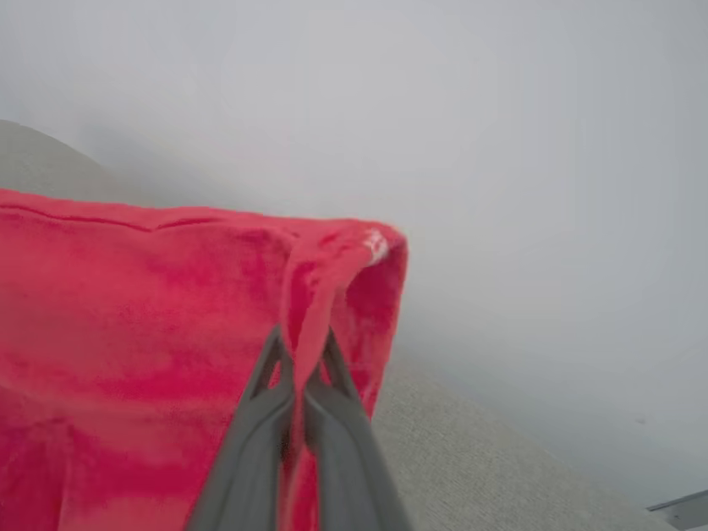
Judging from the image, how far is the spot at x=424, y=82 from the spot at x=522, y=247? (Unit: meters) Return JSON. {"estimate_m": 0.185}
0.2 meters: is the spot at x=115, y=49 farther than that from the camera? Return JSON. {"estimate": true}
If I'm looking through this camera, how far away is the spot at x=389, y=112? (Unit: meters) Return JSON. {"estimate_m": 0.389}
How far into the scene is the spot at x=424, y=82, counting from the camera? (Unit: meters) Return JSON. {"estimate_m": 0.359}
whats closer to the camera the spot at x=673, y=24 or the spot at x=522, y=247
Return JSON. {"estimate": "spot at x=673, y=24"}
Compute the depth of the spot at x=485, y=257 in camera coordinates. (Unit: meters) Return JSON. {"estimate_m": 0.457}
distance from camera to the spot at x=254, y=86? (Unit: meters) Return JSON. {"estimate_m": 0.425}
